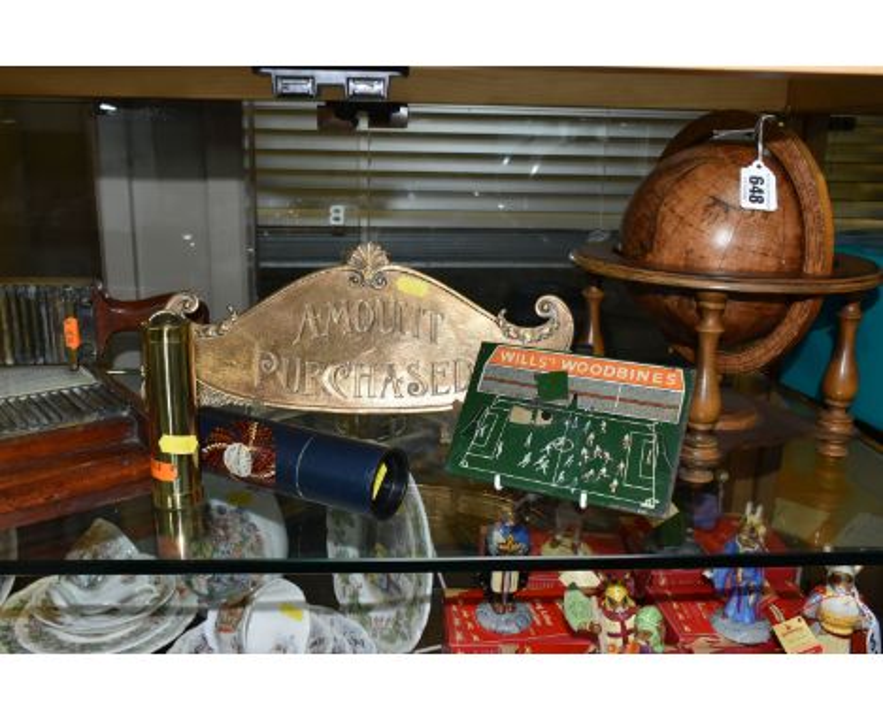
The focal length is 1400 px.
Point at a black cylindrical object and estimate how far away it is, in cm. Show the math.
Location: (304, 462)
Edge pixels: (199, 432), (406, 490)
Size in pixels = sqrt((406 - 199)**2 + (490 - 432)**2) = 215 px
Real size ~ 17.8 cm
Depth = focal length * real size / size in pixels = 1400 * 17.8 / 215 = 115.9 cm
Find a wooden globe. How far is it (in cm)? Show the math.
Location: (731, 238)
Edge pixels: (712, 114), (749, 368)
Size in pixels = sqrt((749 - 712)**2 + (368 - 114)**2) = 257 px
Real size ~ 22.1 cm
Depth = focal length * real size / size in pixels = 1400 * 22.1 / 257 = 120.4 cm
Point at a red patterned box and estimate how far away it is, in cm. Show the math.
Location: (519, 643)
Edge pixels: (446, 621), (591, 639)
Size in pixels = sqrt((591 - 446)**2 + (639 - 621)**2) = 146 px
Real size ~ 12.7 cm
Depth = focal length * real size / size in pixels = 1400 * 12.7 / 146 = 121.8 cm
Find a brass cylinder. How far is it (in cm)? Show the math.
Location: (172, 411)
Edge pixels: (165, 311), (178, 509)
Size in pixels = sqrt((178 - 165)**2 + (509 - 311)**2) = 198 px
Real size ~ 16.1 cm
Depth = focal length * real size / size in pixels = 1400 * 16.1 / 198 = 113.8 cm
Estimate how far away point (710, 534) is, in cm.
112.0
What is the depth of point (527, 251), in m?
1.446
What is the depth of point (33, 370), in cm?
128.8
